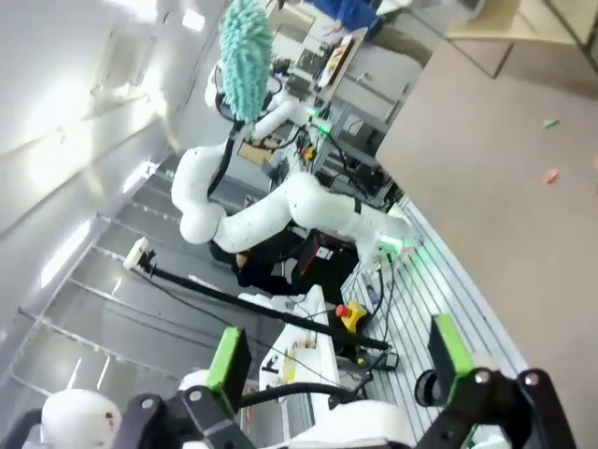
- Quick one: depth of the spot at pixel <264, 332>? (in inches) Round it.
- About 133 inches.
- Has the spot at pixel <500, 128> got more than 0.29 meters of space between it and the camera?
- Yes.
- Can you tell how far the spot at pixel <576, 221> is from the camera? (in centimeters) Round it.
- About 37 centimeters.
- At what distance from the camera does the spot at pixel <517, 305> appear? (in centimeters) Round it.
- About 44 centimeters.
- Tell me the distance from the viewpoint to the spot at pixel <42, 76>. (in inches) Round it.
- About 64 inches.
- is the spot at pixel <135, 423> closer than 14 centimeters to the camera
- Yes.
